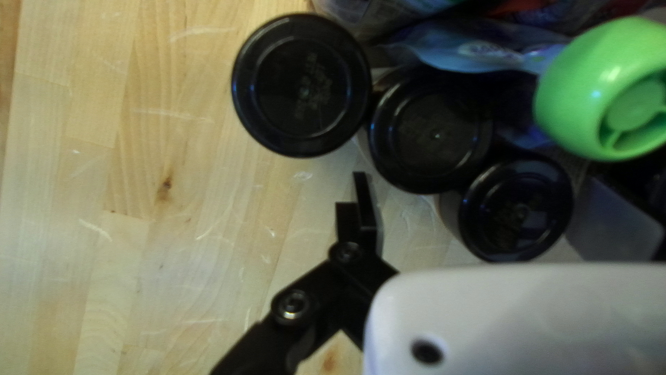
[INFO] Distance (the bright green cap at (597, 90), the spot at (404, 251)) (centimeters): 19
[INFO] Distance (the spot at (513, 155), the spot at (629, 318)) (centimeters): 7
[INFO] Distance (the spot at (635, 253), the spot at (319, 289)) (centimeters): 11
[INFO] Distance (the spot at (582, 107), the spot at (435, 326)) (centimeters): 6
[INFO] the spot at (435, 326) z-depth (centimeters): 8
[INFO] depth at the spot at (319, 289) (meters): 0.11
